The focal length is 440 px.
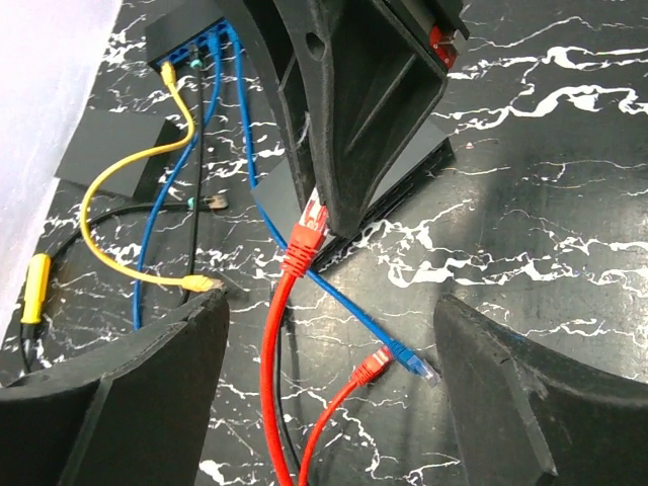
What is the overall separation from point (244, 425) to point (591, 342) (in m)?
0.28

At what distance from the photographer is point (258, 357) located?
0.39 m

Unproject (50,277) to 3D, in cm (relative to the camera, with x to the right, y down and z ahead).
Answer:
(-33.9, 4.3, 54.7)

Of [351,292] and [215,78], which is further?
[215,78]

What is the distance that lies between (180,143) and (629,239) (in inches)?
15.81

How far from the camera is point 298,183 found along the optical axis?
0.634 ft

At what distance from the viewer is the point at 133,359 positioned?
87 mm

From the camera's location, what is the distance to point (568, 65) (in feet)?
1.14

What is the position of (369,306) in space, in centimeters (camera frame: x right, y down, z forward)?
(3.7, 5.2, 35.9)

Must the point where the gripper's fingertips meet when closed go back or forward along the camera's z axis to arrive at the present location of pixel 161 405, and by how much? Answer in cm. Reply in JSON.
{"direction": "back", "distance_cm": 5.5}

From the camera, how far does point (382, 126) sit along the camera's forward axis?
18.6 centimetres

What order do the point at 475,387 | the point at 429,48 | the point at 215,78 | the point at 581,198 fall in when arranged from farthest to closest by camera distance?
the point at 215,78
the point at 581,198
the point at 429,48
the point at 475,387

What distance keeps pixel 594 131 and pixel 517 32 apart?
4.59 inches

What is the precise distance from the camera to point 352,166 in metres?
0.18

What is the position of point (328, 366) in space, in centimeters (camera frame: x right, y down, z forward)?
(0.4, 10.1, 35.8)

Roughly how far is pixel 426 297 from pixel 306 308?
105mm

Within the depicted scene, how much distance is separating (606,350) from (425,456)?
0.14m

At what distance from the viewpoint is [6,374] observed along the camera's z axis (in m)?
0.53

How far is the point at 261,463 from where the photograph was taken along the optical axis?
0.36 metres

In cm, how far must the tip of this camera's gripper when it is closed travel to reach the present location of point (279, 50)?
10.0

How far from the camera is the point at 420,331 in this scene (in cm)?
33.4

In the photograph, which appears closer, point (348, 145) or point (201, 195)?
point (348, 145)

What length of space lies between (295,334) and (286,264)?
0.20 meters

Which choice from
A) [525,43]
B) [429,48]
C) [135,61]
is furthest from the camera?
[135,61]

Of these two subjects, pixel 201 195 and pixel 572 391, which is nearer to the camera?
pixel 572 391

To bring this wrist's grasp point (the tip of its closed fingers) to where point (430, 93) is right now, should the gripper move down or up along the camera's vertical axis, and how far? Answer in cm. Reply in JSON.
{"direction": "up", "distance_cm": 8.2}

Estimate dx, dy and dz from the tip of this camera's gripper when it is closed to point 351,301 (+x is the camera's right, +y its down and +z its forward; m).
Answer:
(0.021, 0.029, 0.213)
